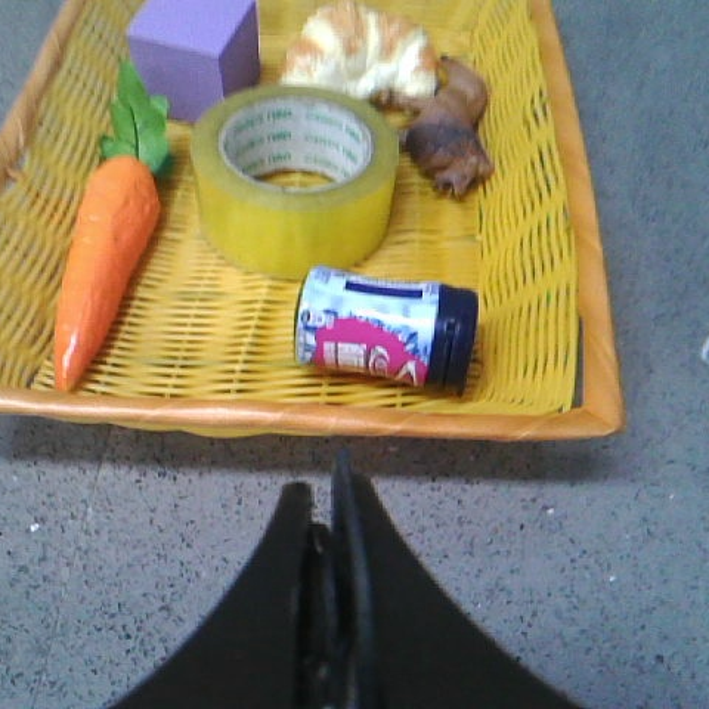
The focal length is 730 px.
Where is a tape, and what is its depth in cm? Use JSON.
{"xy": [278, 229], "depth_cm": 36.0}
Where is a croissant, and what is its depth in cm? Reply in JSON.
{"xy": [356, 50], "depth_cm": 43.9}
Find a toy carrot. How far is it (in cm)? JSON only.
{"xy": [120, 207], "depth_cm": 37.7}
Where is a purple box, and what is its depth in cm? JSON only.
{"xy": [195, 48], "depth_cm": 41.6}
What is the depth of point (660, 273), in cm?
39.5
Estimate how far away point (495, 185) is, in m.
0.411
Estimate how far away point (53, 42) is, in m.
0.429
